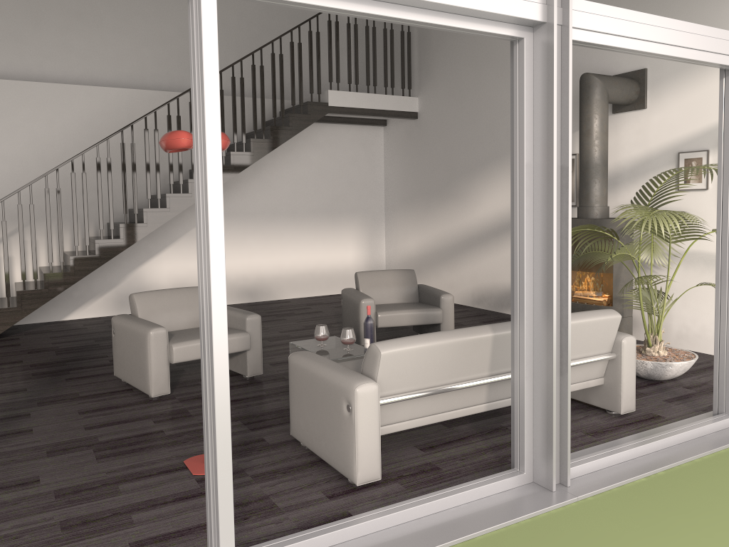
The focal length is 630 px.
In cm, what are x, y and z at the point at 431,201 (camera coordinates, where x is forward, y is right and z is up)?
(927, 99, 70)

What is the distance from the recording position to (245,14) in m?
10.1

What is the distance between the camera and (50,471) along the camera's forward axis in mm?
3403

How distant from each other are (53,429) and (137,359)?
825 millimetres

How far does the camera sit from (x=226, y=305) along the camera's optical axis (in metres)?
2.21

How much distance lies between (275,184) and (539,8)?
22.7 feet

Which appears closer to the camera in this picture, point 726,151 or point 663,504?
point 663,504

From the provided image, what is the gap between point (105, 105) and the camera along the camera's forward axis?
8215 millimetres

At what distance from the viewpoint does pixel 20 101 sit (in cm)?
773

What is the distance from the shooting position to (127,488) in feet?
10.4

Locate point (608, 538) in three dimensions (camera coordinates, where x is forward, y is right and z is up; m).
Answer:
(2.63, 1.01, -1.20)

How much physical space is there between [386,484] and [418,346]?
0.71 meters

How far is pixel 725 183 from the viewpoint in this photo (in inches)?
151

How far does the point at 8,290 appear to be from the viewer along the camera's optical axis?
6.91 meters

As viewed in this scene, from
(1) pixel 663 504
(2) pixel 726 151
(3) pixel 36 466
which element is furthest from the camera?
(2) pixel 726 151

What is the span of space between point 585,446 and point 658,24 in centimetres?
234

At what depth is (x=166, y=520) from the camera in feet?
9.33

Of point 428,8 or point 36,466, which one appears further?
point 36,466

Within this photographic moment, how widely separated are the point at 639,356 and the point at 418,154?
5270 mm

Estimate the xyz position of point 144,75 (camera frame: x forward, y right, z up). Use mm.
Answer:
(9389, -3269, 2587)

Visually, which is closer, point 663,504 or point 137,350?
point 663,504

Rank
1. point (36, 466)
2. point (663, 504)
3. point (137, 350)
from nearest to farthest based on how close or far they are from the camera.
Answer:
point (663, 504) < point (36, 466) < point (137, 350)

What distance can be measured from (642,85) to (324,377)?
4644mm
